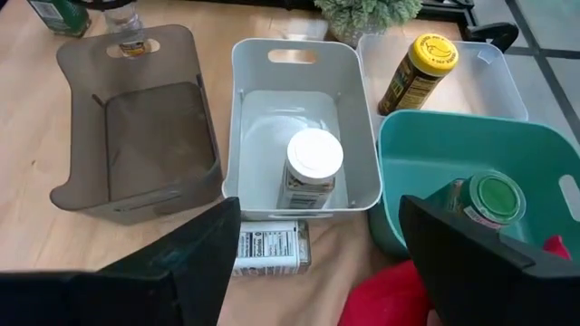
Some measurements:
From the viewpoint of someone looking out from the camera, is the grey bin at (x=82, y=128) on their left or right?
left
Tallying items from right to left across the image, does the white-lid jar at (x=314, y=169) get tallied before the green-lid jar at (x=489, y=201)?
no
If the yellow-lid jar at (x=417, y=72) were exchanged with the white-lid jar at (x=314, y=169), would the yellow-lid jar at (x=417, y=72) have to travel rightward in the camera's view?
no
